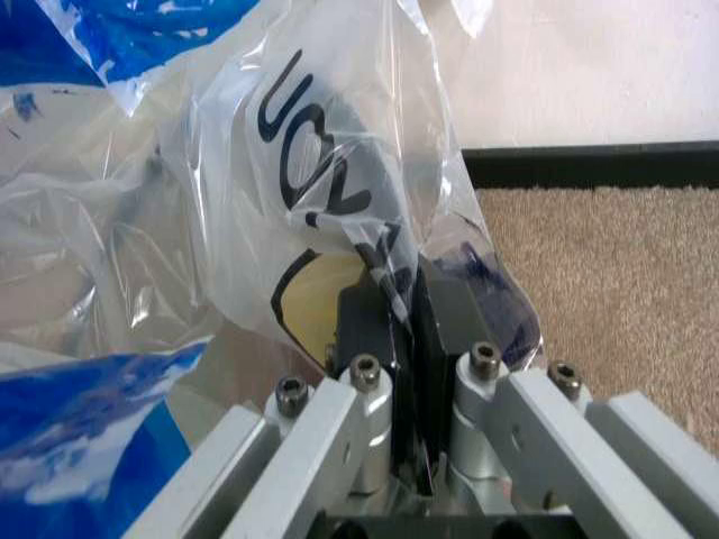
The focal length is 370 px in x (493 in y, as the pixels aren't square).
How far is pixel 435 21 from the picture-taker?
355mm

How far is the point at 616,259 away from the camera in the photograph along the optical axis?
41.3 centimetres

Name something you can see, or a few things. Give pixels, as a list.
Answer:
- bag [316,181]

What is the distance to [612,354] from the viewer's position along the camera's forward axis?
1.252 feet

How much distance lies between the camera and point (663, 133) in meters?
0.378

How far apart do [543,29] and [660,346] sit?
0.885 feet

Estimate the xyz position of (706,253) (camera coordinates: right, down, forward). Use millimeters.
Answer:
(376, -15, 383)

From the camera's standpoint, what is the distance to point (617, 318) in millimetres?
393

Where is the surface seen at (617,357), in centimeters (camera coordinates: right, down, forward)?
(27.8, 6.8, 37.9)

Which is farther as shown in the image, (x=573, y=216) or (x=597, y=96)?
(x=573, y=216)

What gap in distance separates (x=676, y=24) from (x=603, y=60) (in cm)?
5.2

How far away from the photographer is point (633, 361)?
0.374 m

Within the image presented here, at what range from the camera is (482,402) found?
0.084 m

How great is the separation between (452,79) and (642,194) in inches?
10.00

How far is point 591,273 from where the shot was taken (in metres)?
0.418

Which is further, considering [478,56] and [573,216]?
[573,216]

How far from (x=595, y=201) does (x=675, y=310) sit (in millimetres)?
123

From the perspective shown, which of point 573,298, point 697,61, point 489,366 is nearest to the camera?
point 489,366
